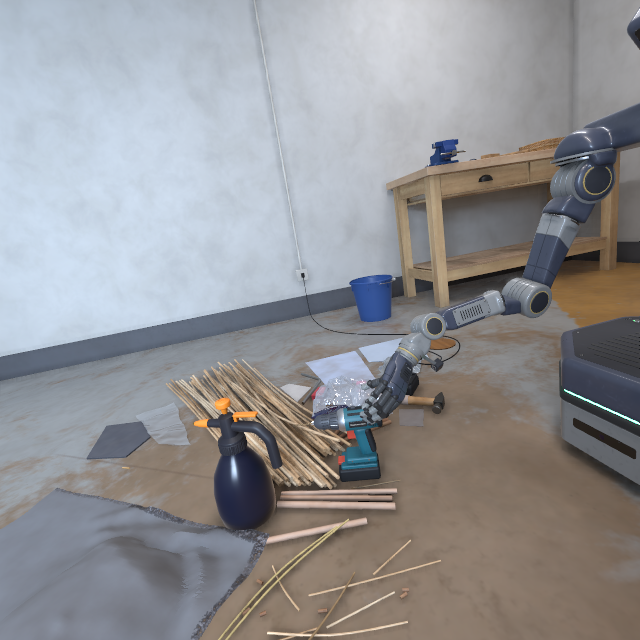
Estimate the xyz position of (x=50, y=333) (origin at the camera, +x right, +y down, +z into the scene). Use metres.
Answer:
(-1.827, 0.092, 2.437)

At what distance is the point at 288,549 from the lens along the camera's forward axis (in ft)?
2.456

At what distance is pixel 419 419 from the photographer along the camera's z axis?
1.136 meters

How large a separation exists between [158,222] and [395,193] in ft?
5.569

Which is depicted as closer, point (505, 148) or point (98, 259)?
point (98, 259)

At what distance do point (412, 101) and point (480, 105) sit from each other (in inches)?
22.38

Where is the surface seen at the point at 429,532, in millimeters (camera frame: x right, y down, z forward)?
(223, 433, 733)

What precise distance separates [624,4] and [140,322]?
3987 mm

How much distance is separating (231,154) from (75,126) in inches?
37.14

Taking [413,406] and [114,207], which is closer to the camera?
[413,406]

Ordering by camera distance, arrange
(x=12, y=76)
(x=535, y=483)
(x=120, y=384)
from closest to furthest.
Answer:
1. (x=535, y=483)
2. (x=120, y=384)
3. (x=12, y=76)

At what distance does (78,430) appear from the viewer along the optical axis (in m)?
1.471

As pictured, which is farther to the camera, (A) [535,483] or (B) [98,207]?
(B) [98,207]

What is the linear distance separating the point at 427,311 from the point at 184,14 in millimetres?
2412

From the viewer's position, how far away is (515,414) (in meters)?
1.081

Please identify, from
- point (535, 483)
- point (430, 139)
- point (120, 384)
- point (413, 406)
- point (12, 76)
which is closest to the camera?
point (535, 483)

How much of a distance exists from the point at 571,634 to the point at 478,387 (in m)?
0.805

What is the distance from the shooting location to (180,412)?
1478 millimetres

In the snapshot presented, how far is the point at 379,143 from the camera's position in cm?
266.0

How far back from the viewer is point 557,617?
550 millimetres

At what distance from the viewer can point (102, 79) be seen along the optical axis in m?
2.214

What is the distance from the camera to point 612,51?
8.456 feet

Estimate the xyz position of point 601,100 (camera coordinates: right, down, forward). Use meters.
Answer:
(2.128, -1.660, 2.718)
